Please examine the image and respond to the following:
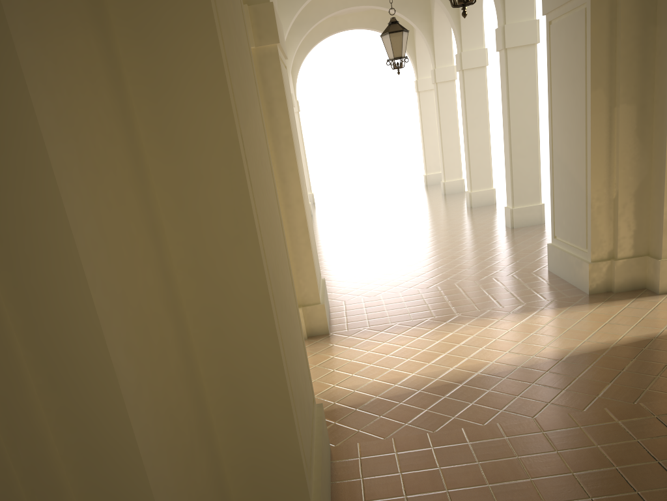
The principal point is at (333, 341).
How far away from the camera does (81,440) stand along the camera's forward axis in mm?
2123

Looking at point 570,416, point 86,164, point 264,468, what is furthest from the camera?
point 570,416

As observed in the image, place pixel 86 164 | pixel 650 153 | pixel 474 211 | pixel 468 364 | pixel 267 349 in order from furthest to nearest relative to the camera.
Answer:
pixel 474 211 > pixel 650 153 > pixel 468 364 > pixel 267 349 > pixel 86 164

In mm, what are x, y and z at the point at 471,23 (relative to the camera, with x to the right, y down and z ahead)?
(3502, -8085, 14502)

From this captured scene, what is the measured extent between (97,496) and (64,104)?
1431 millimetres

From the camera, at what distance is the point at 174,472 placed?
247 centimetres

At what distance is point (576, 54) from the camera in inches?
277

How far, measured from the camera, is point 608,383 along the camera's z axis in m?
5.22

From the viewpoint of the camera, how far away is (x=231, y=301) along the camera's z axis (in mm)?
2979

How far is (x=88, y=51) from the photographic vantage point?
222 cm

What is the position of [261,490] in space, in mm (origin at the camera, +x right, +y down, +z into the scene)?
(-425, 877, 3370)

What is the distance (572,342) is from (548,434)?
6.57ft

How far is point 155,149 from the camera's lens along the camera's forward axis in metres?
2.72

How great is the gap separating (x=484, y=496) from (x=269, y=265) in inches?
87.0

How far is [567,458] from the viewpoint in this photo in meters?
4.23

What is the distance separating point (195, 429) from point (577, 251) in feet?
21.9

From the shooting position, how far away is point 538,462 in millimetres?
4236

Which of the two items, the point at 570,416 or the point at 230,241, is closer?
the point at 230,241

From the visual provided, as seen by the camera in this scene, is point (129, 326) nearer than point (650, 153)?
Yes

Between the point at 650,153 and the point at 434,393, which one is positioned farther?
the point at 650,153

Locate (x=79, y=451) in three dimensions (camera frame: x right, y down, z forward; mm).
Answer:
(-951, 412, 2139)

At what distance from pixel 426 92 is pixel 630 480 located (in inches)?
834

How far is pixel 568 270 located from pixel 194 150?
677 centimetres
